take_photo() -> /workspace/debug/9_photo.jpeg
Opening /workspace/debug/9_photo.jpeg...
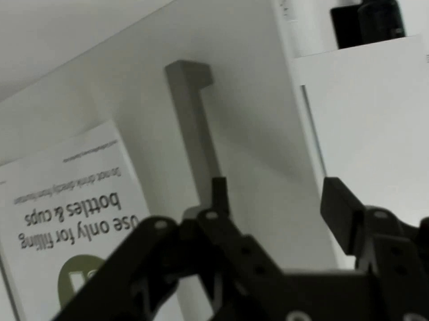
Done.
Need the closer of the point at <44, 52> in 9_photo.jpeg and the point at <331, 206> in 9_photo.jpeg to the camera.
point at <331, 206> in 9_photo.jpeg
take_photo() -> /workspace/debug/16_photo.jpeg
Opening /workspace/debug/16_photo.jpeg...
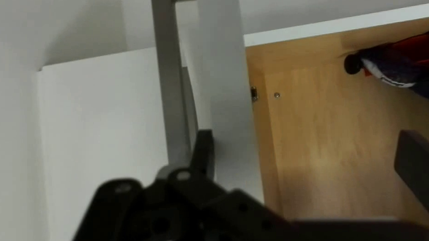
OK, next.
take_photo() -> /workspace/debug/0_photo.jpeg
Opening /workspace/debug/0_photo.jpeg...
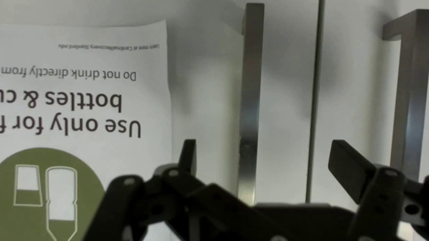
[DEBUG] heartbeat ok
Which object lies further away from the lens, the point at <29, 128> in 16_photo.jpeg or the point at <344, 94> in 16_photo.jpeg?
point at <344, 94> in 16_photo.jpeg
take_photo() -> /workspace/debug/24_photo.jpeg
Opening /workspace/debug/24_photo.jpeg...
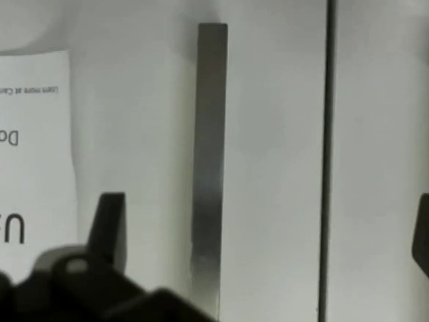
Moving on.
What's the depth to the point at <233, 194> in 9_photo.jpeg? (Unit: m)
0.214
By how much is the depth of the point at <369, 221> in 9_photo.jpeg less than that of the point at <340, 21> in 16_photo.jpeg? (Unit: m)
0.310
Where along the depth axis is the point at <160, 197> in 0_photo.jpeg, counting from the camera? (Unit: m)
0.112
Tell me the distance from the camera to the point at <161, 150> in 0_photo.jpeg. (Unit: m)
0.194
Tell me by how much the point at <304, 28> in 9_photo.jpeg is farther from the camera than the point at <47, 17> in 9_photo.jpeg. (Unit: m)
0.211
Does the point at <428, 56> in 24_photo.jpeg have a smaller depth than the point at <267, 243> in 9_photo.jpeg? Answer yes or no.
no
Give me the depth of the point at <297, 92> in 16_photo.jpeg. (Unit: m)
0.735
